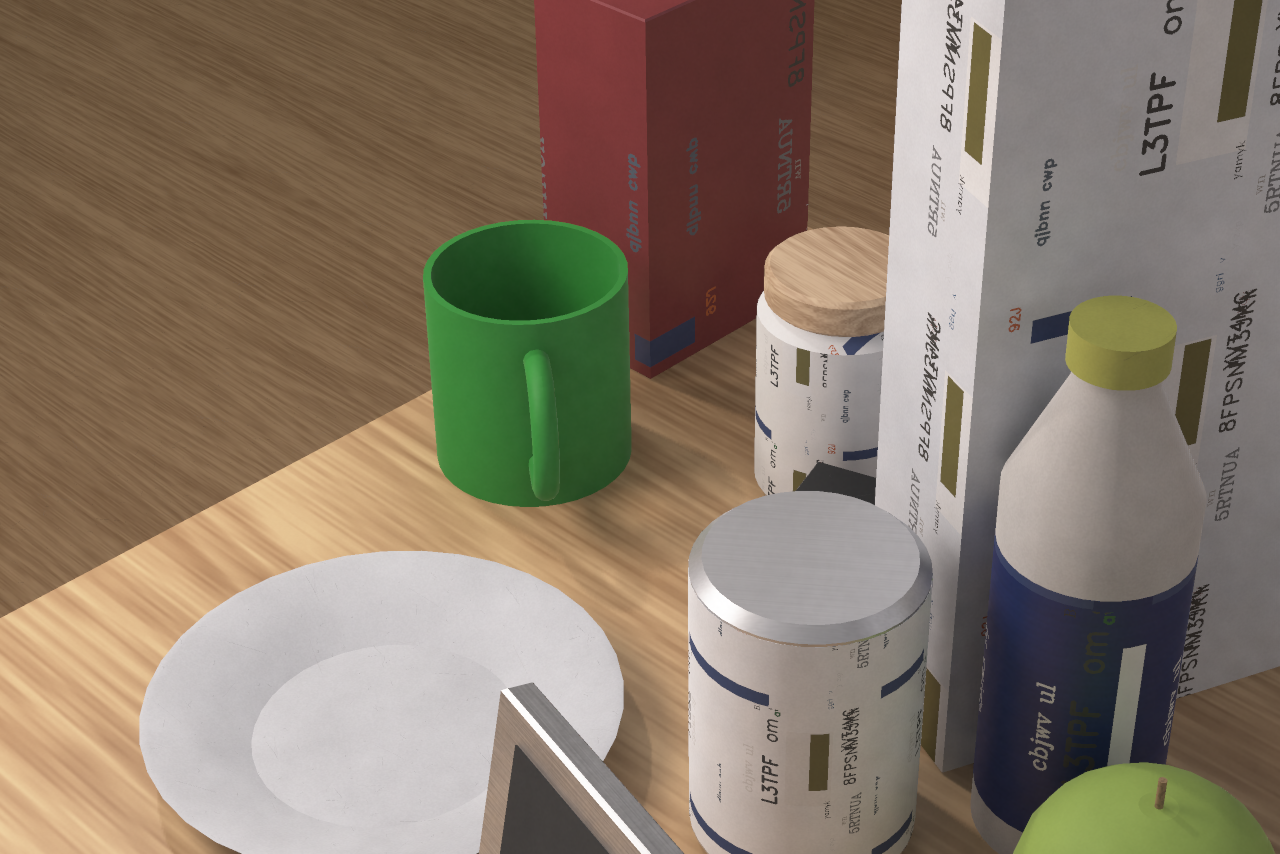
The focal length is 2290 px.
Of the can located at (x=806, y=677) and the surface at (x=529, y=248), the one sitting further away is the surface at (x=529, y=248).
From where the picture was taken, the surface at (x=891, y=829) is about 28.4in away.
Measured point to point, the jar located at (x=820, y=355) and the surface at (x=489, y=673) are 6.6in apart.
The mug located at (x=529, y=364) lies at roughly 33.4in from the camera.
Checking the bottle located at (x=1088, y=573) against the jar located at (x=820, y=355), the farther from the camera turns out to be the jar.
